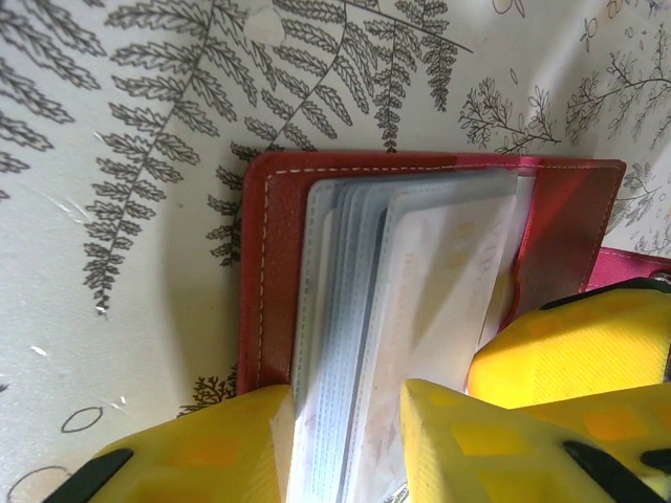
How much more distant than the spot at (26, 438) is the spot at (321, 468)?
A: 3.6cm B: 1.8cm
A
Which object lies further away from the lens, the spot at (599, 75) or the table near (126, 157)?
A: the table near (126, 157) B: the spot at (599, 75)
B
How far from the table near (126, 157) is the spot at (26, 438)?
A: 10.1cm B: 5.0cm
B
Report the depth value at the card holder near (266, 274).
A: 13.9cm B: 4.6cm C: 8.0cm
C
what is distance between the card holder near (266, 274) and the spot at (373, 413)
A: 7.8cm B: 4.8cm
B
How far does the spot at (247, 22) lie from the point of view of this shot?
A: 6.7cm B: 14.7cm
A
how much behind the spot at (60, 439) is the spot at (373, 413)
A: 1.8cm B: 5.3cm C: 3.1cm
C
